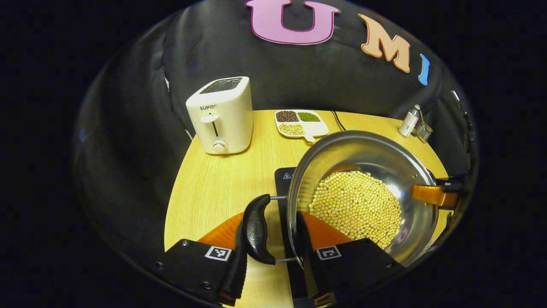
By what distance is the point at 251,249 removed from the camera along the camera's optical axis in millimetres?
87

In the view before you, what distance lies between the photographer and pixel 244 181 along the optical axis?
262mm

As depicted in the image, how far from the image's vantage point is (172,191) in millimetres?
229

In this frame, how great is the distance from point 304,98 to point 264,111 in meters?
0.168

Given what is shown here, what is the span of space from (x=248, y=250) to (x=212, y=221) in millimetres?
146

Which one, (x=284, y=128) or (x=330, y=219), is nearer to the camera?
(x=330, y=219)

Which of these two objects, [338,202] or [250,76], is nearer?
[338,202]

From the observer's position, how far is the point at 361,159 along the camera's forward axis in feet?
0.666

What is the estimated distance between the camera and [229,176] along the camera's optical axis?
0.269 meters

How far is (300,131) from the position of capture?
37.1 cm

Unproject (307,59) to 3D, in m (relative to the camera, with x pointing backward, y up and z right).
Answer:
(-0.344, 0.375, 0.115)

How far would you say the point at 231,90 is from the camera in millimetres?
222

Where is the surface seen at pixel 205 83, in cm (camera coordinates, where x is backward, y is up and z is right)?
(-38.6, 30.2, -25.1)

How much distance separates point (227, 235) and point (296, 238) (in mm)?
58

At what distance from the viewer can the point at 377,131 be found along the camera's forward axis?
1.387ft

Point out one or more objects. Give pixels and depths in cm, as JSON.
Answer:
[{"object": "wooden table", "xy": [222, 188], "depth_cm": 24.8}, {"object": "white toaster", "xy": [222, 115], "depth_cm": 22.9}, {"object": "black induction cooktop", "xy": [283, 178], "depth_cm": 21.9}, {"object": "black side handle", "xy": [256, 231], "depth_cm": 10.1}, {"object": "steel pot", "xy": [363, 149], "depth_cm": 19.0}]

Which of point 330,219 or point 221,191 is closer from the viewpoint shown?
point 330,219

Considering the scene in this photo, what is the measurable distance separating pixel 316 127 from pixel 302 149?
11.0 cm
